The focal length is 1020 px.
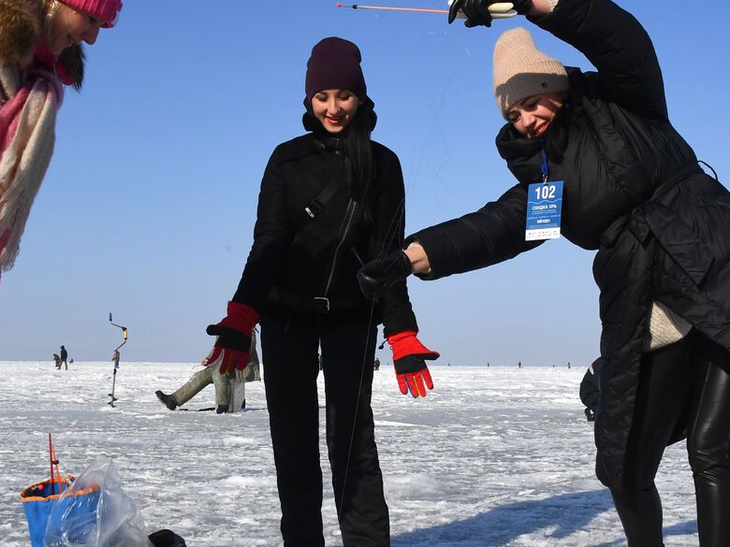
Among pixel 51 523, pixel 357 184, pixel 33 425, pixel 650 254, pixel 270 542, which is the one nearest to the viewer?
pixel 51 523

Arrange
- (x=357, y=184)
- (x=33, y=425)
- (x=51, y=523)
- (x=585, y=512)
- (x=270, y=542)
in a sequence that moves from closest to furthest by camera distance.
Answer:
(x=51, y=523) → (x=357, y=184) → (x=270, y=542) → (x=585, y=512) → (x=33, y=425)

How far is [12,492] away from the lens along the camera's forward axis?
20.4ft

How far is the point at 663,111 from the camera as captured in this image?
303cm

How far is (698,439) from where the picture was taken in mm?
2936

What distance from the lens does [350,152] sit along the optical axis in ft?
12.3

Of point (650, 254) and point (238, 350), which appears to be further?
point (238, 350)

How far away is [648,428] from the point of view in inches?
123

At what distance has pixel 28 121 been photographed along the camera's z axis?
8.26 ft

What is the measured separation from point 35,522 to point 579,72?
199cm

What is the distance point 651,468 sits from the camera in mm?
3211

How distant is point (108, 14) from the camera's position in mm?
2644

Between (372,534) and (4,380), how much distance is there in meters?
30.9

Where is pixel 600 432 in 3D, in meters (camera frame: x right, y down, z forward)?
(0.74, 0.50, 3.18)

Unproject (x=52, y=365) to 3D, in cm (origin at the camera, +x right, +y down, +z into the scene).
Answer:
(-2035, 600, 6667)

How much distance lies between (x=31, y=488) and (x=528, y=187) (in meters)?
1.68

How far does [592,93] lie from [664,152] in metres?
0.28

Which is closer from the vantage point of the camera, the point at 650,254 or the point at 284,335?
the point at 650,254

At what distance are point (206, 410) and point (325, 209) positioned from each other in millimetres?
12176

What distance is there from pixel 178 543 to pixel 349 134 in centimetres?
190

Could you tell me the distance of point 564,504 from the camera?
592cm

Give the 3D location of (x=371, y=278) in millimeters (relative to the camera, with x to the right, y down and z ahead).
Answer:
(18, 14, 2978)

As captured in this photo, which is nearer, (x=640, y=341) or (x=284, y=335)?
(x=640, y=341)
